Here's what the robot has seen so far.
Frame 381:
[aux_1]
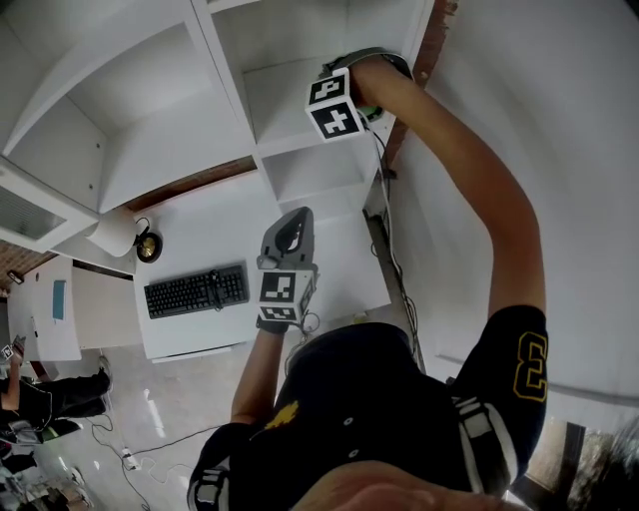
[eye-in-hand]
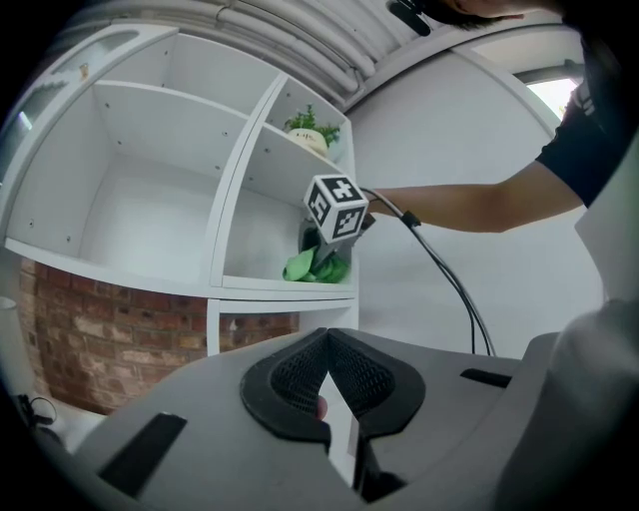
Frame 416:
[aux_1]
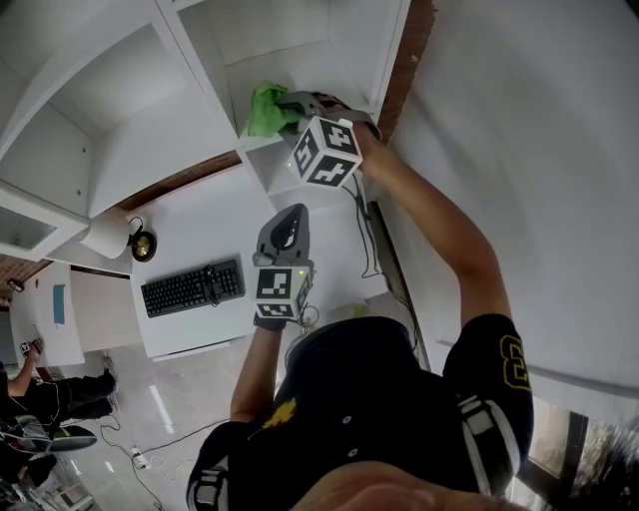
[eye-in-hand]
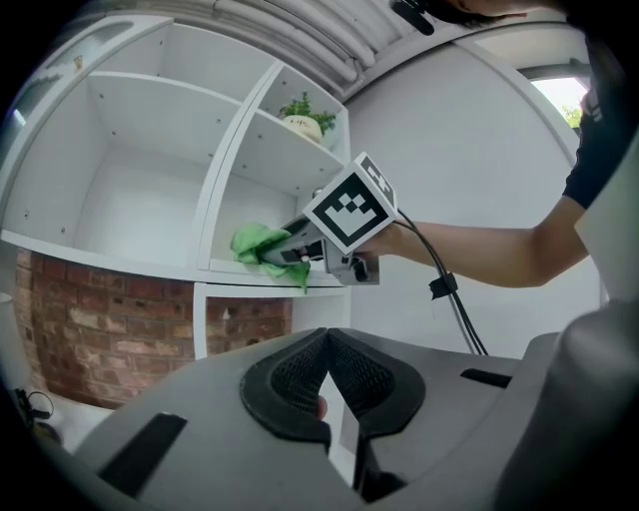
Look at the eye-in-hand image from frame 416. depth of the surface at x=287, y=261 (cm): 20.0
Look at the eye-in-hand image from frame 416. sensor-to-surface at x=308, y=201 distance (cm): 49.4
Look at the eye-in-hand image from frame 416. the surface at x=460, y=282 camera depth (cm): 40.0
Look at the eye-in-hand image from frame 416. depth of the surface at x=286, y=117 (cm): 32.2
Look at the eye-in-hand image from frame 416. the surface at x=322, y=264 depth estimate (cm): 39.7
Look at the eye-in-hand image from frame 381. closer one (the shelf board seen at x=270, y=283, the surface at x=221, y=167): shelf board seen at x=270, y=283
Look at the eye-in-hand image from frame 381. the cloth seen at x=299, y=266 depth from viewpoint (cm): 30.3
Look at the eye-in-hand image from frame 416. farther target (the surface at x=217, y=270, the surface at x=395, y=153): surface at x=395, y=153
